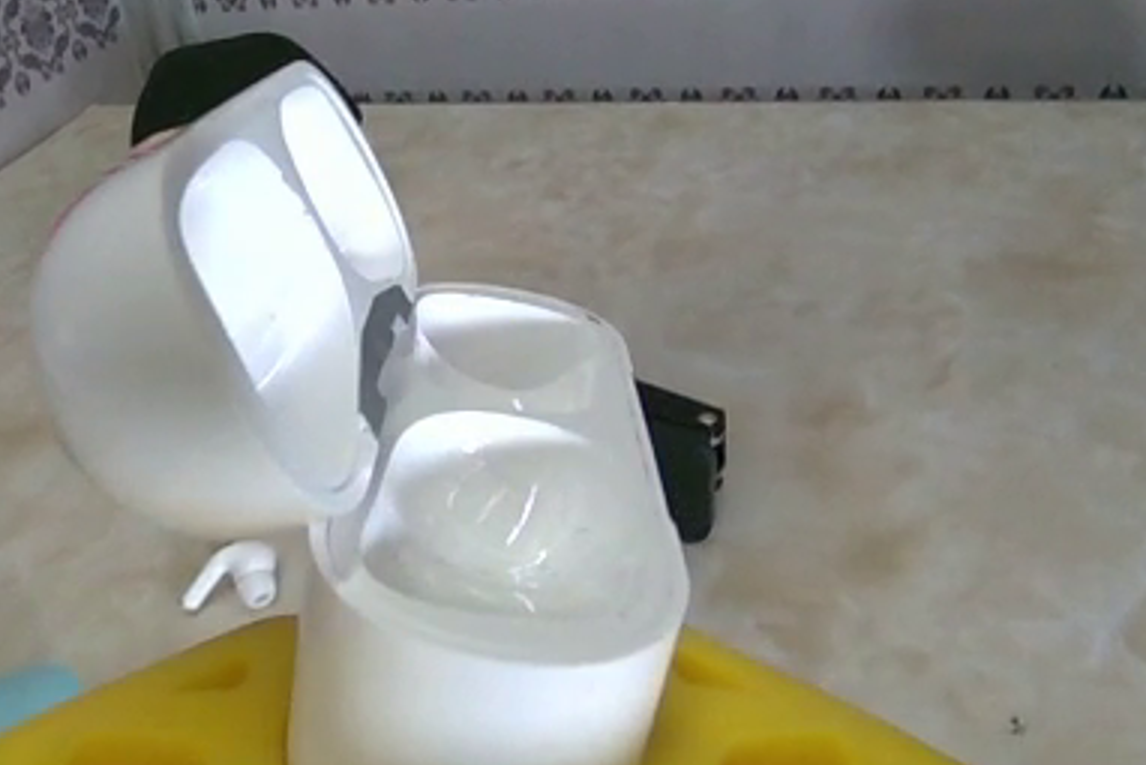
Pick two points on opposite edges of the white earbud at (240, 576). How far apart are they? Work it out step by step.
Actual span ≈ 2.6 cm
Endpoints: (196, 576), (277, 576)
Span in the image = 277 - 196 = 81 px
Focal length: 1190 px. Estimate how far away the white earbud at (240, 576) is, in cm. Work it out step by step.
Distance from the camera = focal length · actual span / span in the image = 1190 · 2.6 / 81 = 38.2 cm
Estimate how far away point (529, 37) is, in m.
0.78
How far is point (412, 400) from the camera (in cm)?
7.5
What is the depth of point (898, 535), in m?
0.35
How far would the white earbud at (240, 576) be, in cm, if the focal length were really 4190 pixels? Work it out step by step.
Distance from the camera = focal length · actual span / span in the image = 4190 · 2.6 / 81 = 134.5 cm
